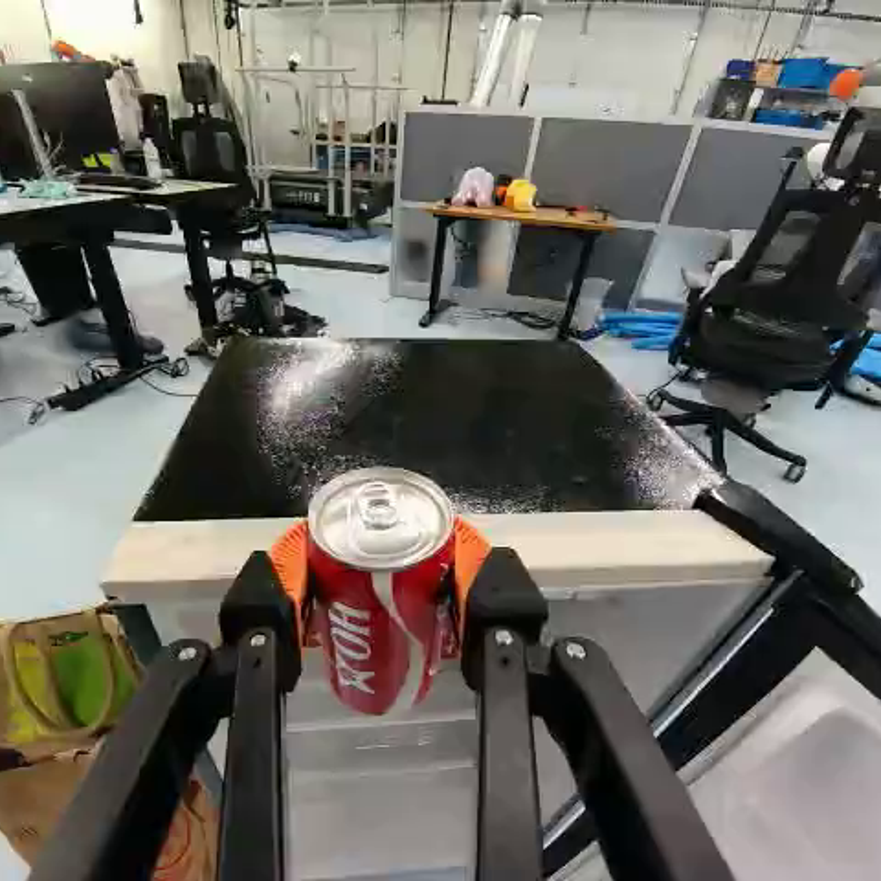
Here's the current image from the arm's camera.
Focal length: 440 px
Q1. Width of the red can please. Roughly is fine.
A1. 5 centimeters.

Q2. Along the viewing direction, how far away is the red can? Roughly is fine.
A2. 17 centimeters.

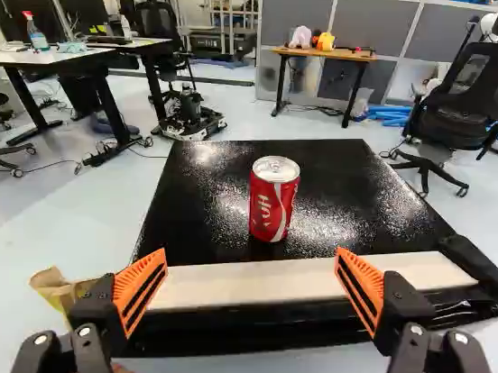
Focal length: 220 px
Q3. Width of the red drink can please. Roughly is fine.
A3. 6 centimeters.

Q4. Along the viewing direction, how far away is the red drink can? Roughly is fine.
A4. 25 centimeters.

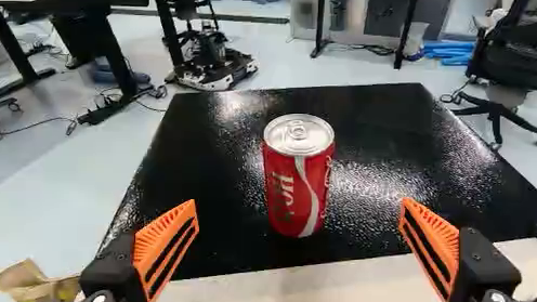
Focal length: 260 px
Q5. Along the viewing direction, how far away is the office chair? Roughly is fine.
A5. 138 centimeters.

